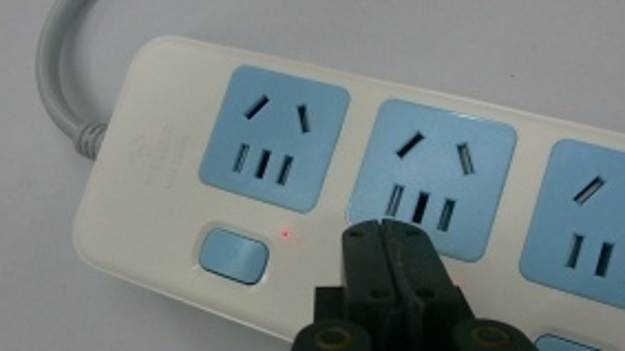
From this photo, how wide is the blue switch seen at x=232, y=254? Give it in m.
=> Close to 0.011 m.
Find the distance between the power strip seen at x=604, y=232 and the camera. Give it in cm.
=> Around 10.6 cm.
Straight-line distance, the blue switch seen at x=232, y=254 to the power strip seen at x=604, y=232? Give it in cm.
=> Just about 8.8 cm.
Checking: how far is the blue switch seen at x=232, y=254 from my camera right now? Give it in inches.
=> 4.8 in from the camera.
